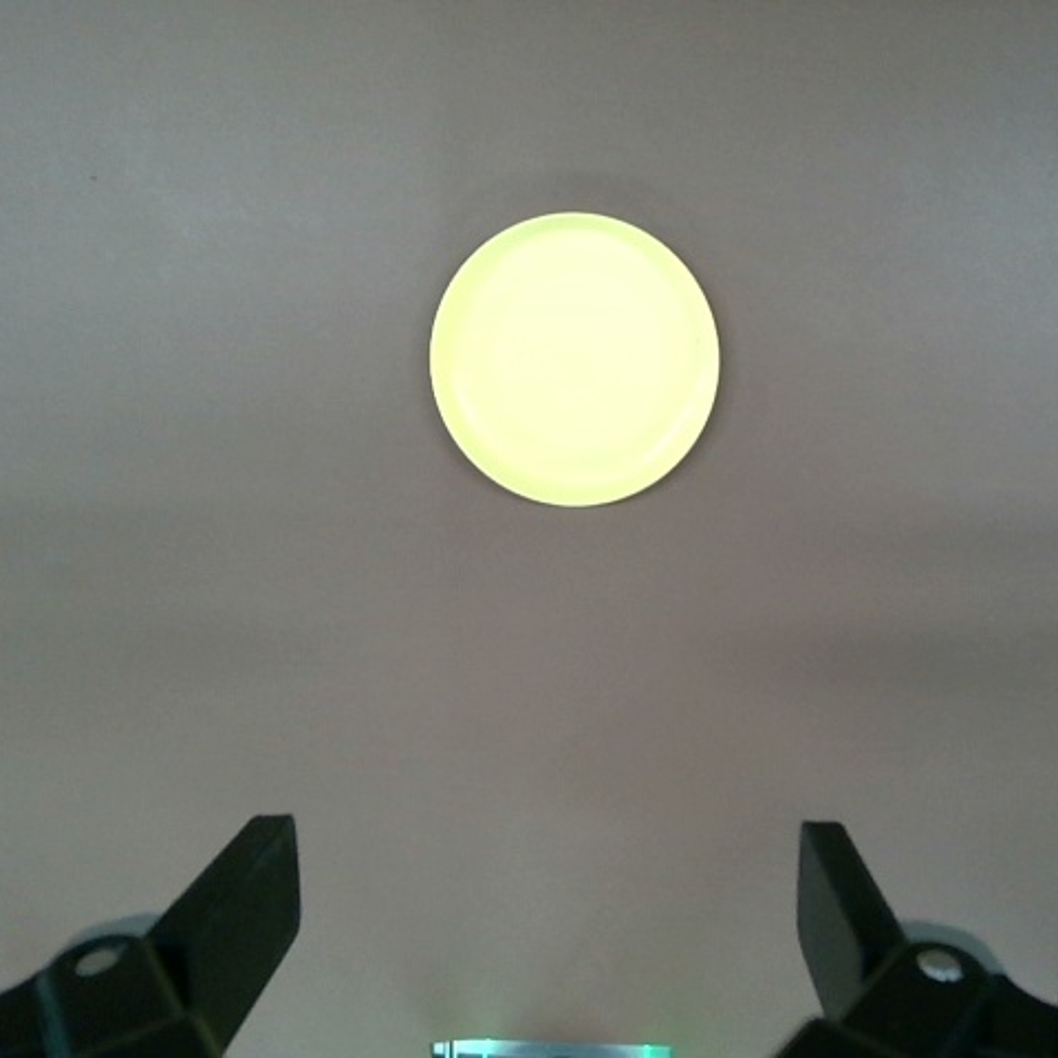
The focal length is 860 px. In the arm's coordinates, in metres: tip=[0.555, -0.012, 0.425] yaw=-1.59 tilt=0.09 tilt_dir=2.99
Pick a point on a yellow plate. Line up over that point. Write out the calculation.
Yellow plate: pixel (576, 353)
Going straight down, the gripper lands at: (598, 493)
Gap right in the picture ≈ -0.014 m
Gap up in the picture ≈ 0.092 m
Picture right, in the arm's axes = (cos(yaw), sin(yaw)) = (cos(-1.59), sin(-1.59)) = (-0.019, -1.000)
Picture up, in the arm's axes = (-sin(yaw), cos(yaw)) = (1.000, -0.019)
Move = gap right * picture right + gap up * picture up = -0.014 * (-0.019, -1.000) + 0.092 * (1.000, -0.019) = (0.092, 0.012) m
New position = tip + move = (0.555, -0.012) + (0.092, 0.012) = (0.647, 0.000) m
Length of the move = sqrt(0.092^2 + 0.012^2) = 0.093 m
Lined up to begin with (within 0.02 m)? 0.093 >= 0.02, so no
